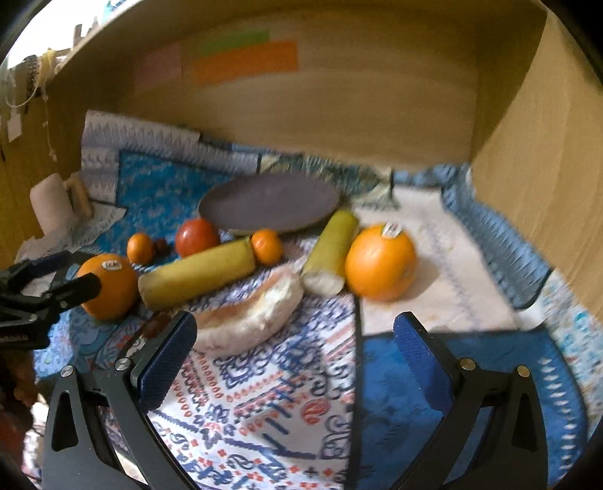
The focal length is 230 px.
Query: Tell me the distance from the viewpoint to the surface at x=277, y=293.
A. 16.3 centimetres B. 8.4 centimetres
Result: A.
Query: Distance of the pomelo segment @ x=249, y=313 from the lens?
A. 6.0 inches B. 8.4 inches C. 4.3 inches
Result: A.
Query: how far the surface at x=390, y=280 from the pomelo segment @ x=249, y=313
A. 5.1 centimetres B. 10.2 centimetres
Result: B.
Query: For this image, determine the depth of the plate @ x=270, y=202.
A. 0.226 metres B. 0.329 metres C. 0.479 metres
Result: B.
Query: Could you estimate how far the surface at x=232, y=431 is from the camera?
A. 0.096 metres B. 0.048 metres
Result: A.
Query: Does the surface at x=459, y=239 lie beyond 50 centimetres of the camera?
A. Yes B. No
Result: B.
